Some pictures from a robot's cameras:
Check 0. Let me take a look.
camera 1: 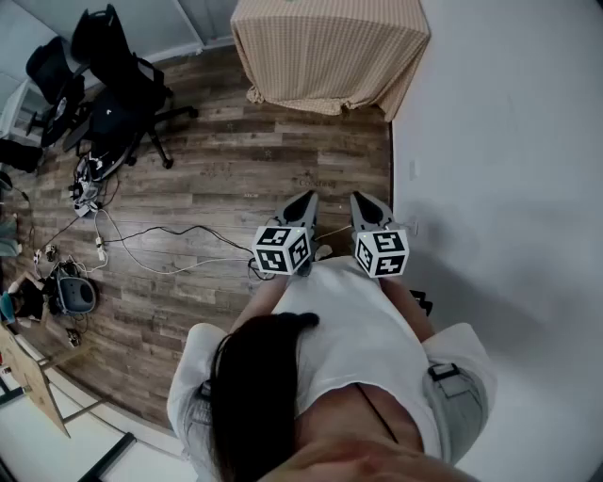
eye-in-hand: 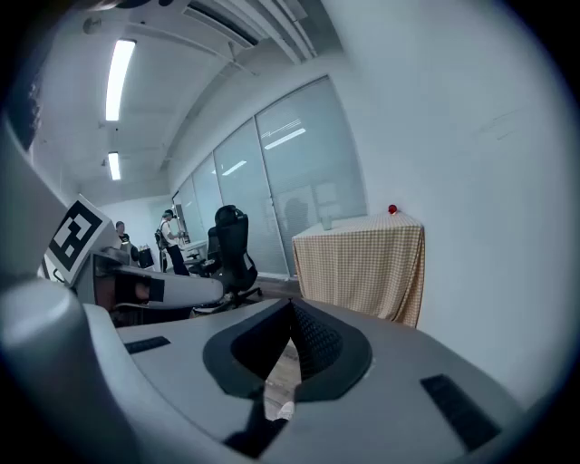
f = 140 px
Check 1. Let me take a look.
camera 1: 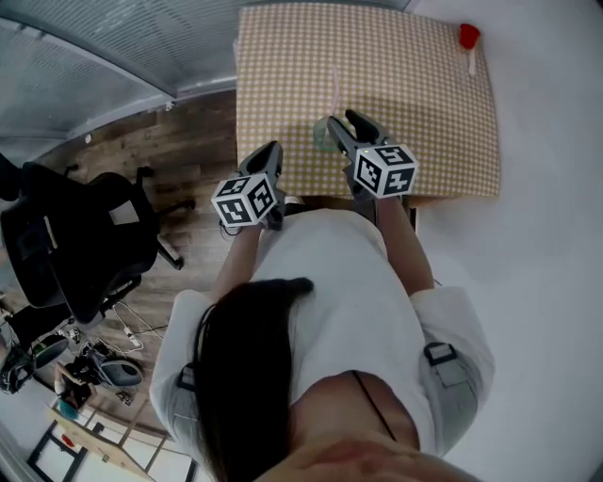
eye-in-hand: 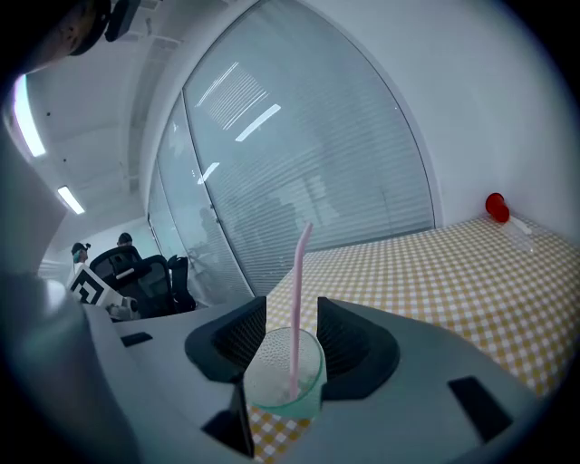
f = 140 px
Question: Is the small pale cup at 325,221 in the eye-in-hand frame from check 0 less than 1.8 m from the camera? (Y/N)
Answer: Y

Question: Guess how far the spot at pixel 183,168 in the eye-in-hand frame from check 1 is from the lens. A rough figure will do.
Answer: 0.9 m

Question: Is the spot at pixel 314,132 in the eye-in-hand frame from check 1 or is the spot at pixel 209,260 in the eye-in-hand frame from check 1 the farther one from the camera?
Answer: the spot at pixel 209,260 in the eye-in-hand frame from check 1

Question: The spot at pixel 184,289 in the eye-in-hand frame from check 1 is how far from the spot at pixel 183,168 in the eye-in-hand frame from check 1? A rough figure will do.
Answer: 1.4 m

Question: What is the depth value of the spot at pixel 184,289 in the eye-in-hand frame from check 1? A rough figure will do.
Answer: 1.4 m

